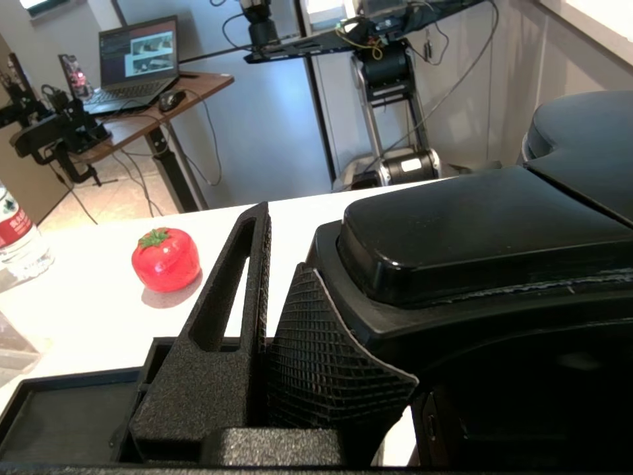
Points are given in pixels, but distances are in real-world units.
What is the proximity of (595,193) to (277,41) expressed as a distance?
136.6cm

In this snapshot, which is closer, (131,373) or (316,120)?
(131,373)

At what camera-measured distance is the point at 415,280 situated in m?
0.07

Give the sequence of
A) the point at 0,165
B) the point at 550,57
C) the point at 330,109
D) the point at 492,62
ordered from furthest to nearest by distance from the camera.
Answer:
1. the point at 0,165
2. the point at 330,109
3. the point at 492,62
4. the point at 550,57

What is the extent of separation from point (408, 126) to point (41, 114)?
115.6cm

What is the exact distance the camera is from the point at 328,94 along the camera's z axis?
5.559 ft

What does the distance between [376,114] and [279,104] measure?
481 mm

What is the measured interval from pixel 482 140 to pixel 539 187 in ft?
5.66

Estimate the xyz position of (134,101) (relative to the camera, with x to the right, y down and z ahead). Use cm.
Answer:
(-55.7, -41.3, 127.4)

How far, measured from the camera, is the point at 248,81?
5.427 feet

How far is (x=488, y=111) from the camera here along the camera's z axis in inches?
62.27

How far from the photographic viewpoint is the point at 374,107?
1.39m

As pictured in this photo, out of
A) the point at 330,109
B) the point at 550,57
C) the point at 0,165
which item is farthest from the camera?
the point at 0,165

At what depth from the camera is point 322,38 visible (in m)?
1.25

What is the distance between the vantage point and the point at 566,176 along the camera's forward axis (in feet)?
0.28

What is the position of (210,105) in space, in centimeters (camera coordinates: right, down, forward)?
(-43.5, -53.4, 172.0)

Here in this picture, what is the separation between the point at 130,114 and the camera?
1.22 m

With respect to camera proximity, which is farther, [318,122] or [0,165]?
[0,165]

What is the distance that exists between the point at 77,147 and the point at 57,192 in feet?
6.59

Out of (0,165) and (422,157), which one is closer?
(422,157)

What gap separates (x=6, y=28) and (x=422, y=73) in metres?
2.77

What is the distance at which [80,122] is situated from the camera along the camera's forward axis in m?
1.09

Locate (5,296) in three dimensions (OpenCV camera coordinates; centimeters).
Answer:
(-43.7, 8.3, 56.9)
